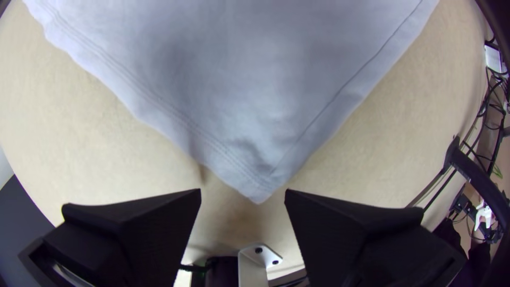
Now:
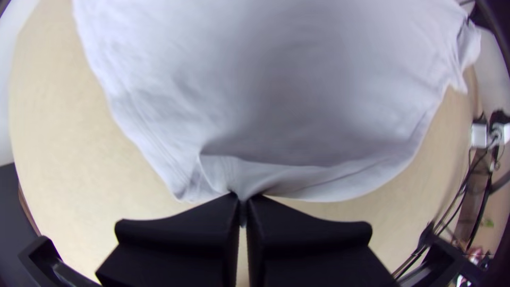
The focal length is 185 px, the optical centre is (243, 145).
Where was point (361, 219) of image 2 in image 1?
[379, 99]
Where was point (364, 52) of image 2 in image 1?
out of view
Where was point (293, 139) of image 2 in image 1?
out of view
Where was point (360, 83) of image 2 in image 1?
out of view
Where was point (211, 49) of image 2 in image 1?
out of view
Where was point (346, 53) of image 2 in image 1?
out of view
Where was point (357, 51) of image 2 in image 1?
out of view
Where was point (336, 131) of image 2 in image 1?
out of view
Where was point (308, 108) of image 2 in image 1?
out of view
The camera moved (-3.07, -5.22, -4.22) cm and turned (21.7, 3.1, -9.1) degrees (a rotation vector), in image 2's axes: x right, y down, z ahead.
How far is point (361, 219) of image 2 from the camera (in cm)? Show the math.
In image 1: (379, 99)
Lens distortion: too large to triangulate
Estimated depth ≈ 14.6 cm
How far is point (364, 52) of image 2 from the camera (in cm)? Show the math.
In image 1: out of view, so can't triangulate
Estimated depth ≈ 12.4 cm
